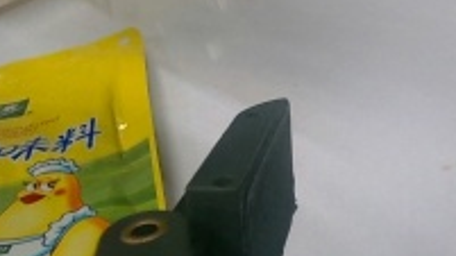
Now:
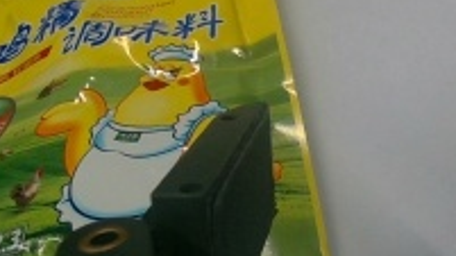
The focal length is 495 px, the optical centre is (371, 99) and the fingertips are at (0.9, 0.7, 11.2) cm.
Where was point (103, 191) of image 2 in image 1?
out of view
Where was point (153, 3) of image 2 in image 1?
[37, 121]
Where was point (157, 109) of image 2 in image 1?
[31, 221]
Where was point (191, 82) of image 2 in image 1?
[67, 191]
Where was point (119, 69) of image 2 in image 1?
out of view
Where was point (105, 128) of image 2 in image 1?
out of view
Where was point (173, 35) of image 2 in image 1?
[52, 150]
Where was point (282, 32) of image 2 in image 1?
[154, 136]
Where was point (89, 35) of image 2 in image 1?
out of view
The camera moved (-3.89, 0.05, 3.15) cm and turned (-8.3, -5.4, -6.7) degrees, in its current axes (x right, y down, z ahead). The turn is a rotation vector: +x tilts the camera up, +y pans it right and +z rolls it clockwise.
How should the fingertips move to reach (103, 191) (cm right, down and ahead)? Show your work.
Same point in image 1: out of view, so can't triangulate
Depth by eye ≈ 13.8 cm
Right of the camera = (x − centre x) × depth / focal length = (103 − 371) × 13.8 / 495 = -7.5 cm
Down from the camera = (y − centre y) × depth / focal length = (191 − 99) × 13.8 / 495 = 2.6 cm
From the fingertips = (right, down, depth) − fingertips = (-7.5, 2.6, 13.8) − (0.9, 0.7, 11.2) = (-8.4, 1.9, 2.6) cm
Would closing now pinch that exact spot? no
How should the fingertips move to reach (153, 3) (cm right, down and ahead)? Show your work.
Same point in image 1: (37, 121)
Lens distortion: small
With the camera's turn undone = (37, 121) rotated by (8.3, 5.4, 6.7) degrees = (102, 15)
Shift in x = 102 − 153 = -51 px
Pixels from centre = 102 − 371 = -269 px
Depth = (focal length × move right − pixels from centre × move ahead) / shift = (495 × (-3.89) − (-269) × 3.15) / (-51) = (-1925.55 − (-847.35)) / (-51) = -1078.2 / (-51) = 21.1 cm
Right of the camera = (x − centre x) × depth / focal length = (153 − 371) × 21.1 / 495 = -9.3 cm
Down from the camera = (y − centre y) × depth / focal length = (3 − 99) × 21.1 / 495 = -4.1 cm
From the fingertips = (right, down, depth) − fingertips = (-9.3, -4.1, 21.1) − (0.9, 0.7, 11.2) = (-10.2, -4.8, 9.9) cm
Would closing now pinch that exact spot? no
